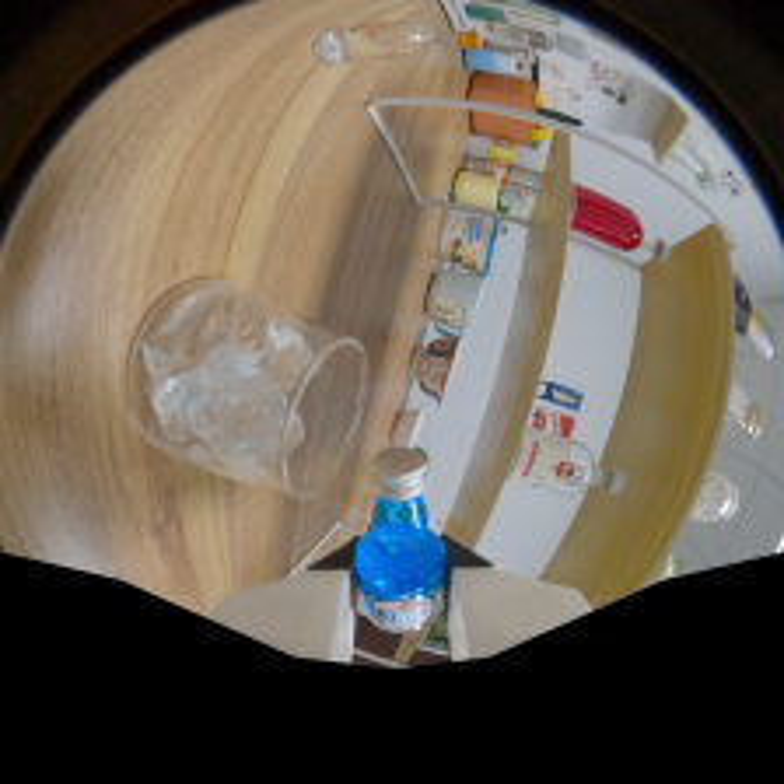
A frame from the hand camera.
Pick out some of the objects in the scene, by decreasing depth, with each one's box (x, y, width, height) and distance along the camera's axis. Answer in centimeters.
white mug: [427, 270, 56, 66], 53.7 cm
white mug: [441, 210, 53, 66], 50.0 cm
wooden shelf: [444, 133, 126, 417], 17.7 cm
clear glass bottle: [511, 427, 115, 67], 17.0 cm
red bottle: [570, 186, 74, 66], 14.6 cm
clear glass cup: [130, 280, 238, 220], 8.9 cm

